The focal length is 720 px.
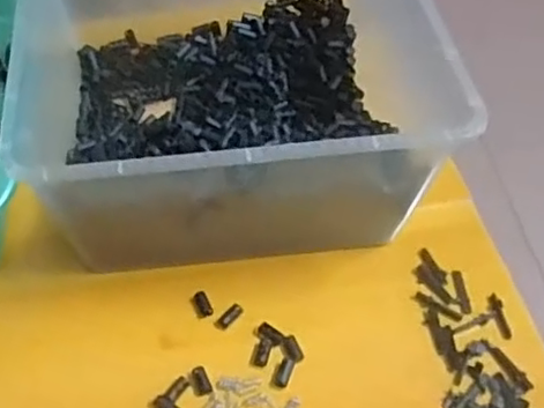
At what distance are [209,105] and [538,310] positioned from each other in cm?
75.0

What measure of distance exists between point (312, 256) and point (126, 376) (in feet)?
0.53

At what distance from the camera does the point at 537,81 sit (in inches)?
70.51

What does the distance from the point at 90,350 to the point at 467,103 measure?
30.0 cm

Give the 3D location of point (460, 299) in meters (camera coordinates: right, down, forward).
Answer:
(0.134, 0.069, 0.533)

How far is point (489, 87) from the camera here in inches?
72.36

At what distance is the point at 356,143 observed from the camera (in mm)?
435

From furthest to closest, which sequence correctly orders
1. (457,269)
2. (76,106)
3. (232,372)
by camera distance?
(76,106) → (457,269) → (232,372)

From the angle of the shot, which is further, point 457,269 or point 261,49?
point 261,49

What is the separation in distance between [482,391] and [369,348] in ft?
0.25

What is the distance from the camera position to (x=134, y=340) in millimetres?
504

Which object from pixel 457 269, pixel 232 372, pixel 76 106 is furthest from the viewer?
pixel 76 106

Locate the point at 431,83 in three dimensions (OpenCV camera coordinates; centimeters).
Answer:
(10.7, -8.1, 50.0)

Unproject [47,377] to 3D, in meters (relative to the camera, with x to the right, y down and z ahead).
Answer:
(-0.155, 0.120, 0.487)

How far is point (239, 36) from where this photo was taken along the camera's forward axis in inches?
26.44

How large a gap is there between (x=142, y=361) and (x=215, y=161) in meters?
0.16

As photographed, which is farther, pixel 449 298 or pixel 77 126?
pixel 77 126

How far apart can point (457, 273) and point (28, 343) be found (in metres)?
0.32

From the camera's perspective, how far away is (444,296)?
535mm

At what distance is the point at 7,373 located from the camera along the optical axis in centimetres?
48.6

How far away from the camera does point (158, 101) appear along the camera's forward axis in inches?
25.47

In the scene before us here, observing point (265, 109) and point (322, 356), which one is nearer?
point (322, 356)

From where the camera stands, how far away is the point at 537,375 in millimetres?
500
